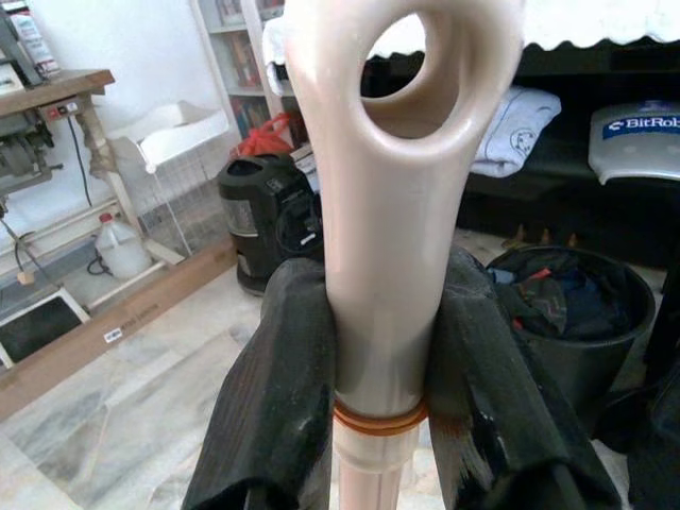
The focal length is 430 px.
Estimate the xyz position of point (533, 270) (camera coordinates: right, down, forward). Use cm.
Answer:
(36.9, 3.7, 84.5)

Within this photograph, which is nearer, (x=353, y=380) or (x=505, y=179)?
(x=353, y=380)

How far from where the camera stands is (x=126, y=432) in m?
1.021

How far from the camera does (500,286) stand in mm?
837

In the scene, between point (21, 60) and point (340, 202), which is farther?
point (21, 60)

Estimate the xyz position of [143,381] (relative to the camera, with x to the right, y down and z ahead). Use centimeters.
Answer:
(-53.2, 34.7, 114.5)

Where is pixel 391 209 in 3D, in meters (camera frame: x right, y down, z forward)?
(0.007, -0.006, 0.063)

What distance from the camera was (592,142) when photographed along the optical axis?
2.638 feet

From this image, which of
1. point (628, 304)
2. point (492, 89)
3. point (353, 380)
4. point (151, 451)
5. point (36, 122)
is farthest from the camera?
point (36, 122)

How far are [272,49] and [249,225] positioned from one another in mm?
476

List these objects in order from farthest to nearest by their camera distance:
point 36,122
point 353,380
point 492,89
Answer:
point 36,122, point 353,380, point 492,89

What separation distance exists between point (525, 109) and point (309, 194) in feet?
1.876

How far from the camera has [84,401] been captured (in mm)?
1126

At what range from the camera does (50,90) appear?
1.137 m

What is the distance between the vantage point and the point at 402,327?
75mm

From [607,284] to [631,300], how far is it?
0.048m

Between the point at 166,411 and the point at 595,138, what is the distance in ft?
3.643

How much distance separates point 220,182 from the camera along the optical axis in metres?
1.207

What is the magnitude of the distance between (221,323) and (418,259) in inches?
50.60

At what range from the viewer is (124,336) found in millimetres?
1299

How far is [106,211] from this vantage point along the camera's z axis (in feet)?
5.059

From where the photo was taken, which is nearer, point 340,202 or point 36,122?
point 340,202

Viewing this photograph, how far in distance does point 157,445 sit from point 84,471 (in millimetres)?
162
